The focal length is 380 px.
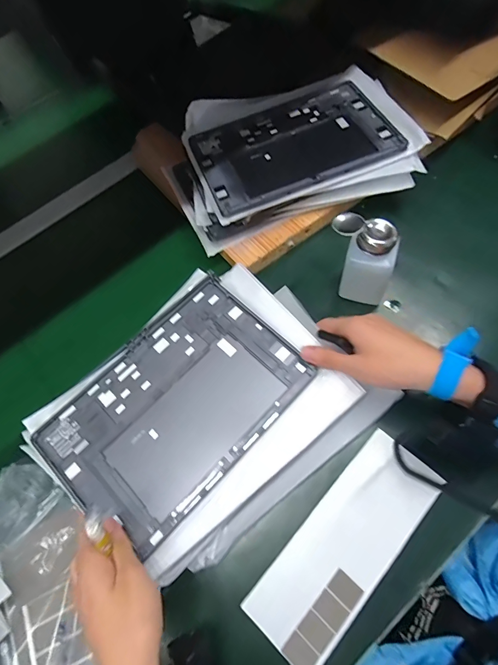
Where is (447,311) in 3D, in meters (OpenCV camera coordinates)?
(0.240, -0.025, 0.456)

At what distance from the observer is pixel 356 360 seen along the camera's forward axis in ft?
1.210

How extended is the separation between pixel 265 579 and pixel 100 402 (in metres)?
0.244

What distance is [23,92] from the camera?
1190mm

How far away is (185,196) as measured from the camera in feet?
1.817

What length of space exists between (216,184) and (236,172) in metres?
0.033

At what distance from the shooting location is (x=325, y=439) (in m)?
0.392

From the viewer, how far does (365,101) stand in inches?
20.90

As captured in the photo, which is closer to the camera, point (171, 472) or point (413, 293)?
point (171, 472)

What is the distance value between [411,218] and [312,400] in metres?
0.314

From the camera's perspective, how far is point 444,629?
1.388 ft

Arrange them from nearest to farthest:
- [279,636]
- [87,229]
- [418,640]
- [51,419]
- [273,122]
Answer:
[279,636]
[51,419]
[418,640]
[273,122]
[87,229]

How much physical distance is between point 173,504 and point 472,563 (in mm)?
373

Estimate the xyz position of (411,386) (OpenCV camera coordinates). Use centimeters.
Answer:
(15.1, 5.0, 35.0)

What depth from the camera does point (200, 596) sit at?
1.235ft

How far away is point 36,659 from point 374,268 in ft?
1.646

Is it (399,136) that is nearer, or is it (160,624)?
(160,624)

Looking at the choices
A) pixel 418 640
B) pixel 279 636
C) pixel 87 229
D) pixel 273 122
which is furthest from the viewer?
pixel 87 229

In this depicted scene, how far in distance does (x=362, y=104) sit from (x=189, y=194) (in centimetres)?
27.5

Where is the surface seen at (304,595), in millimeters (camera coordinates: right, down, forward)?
(55, 259, 370)

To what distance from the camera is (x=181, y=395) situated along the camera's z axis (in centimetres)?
39.7

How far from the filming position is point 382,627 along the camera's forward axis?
339mm
